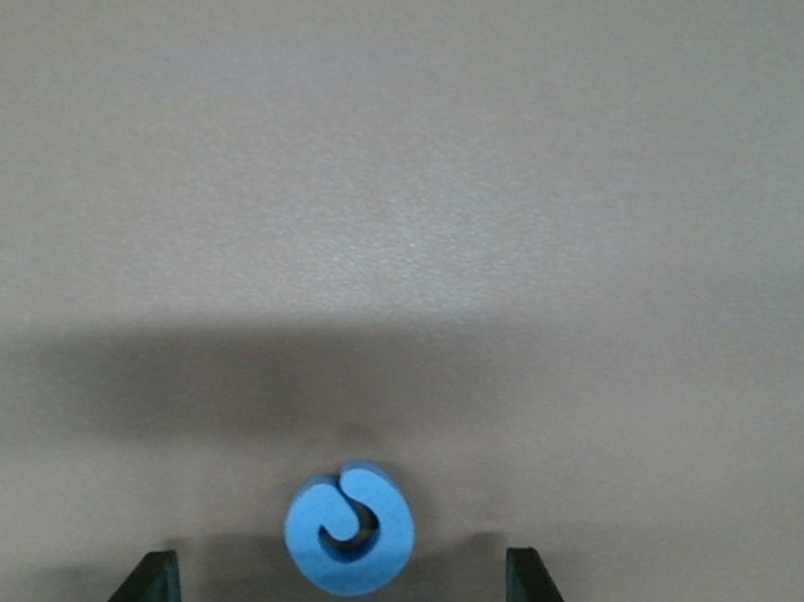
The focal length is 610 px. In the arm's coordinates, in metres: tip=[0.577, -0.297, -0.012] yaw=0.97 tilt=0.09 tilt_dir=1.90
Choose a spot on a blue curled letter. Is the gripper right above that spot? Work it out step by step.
Blue curled letter: at (323, 508)
Spot straight below the gripper: (343, 563)
Gap right in the image ≈ -0.005 m
Gap up in the image ≈ 0.020 m
Image right, in the arm's axes = (cos(yaw), sin(yaw)) = (cos(0.97), sin(0.97)) = (0.565, 0.825)
Image up, in the arm's axes = (-sin(yaw), cos(yaw)) = (-0.825, 0.565)
Move = gap right · image right + gap up · image up = -0.005 · (0.565, 0.825) + 0.020 · (-0.825, 0.565) = (-0.019, 0.007) m
Goal = tip + move = (0.577, -0.297) + (-0.019, 0.007) = (0.558, -0.290) m
Distance to move = √((-0.019)² + 0.007²) = 0.02025 m
Lined up (within 0.02 m)? 0.02025 ≥ 0.02, so no
